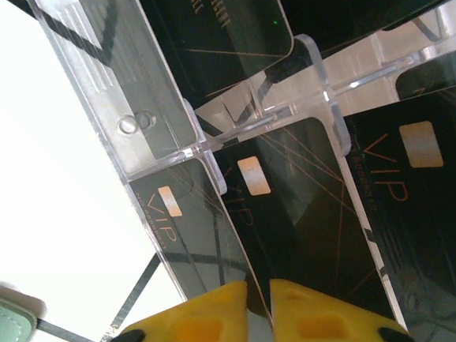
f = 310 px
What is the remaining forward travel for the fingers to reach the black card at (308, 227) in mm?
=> 6
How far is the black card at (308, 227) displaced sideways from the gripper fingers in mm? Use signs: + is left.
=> -14
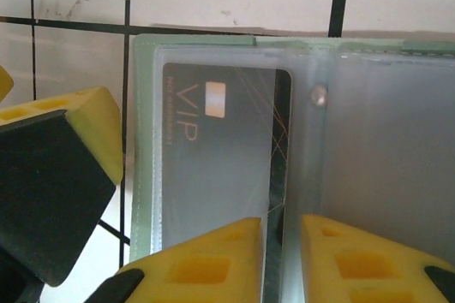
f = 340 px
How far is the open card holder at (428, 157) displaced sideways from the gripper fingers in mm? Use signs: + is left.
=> -34
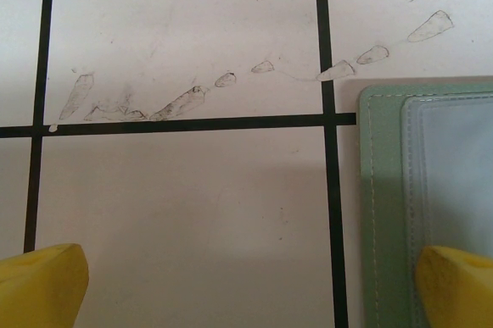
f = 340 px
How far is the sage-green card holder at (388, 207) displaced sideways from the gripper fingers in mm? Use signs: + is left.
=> -41
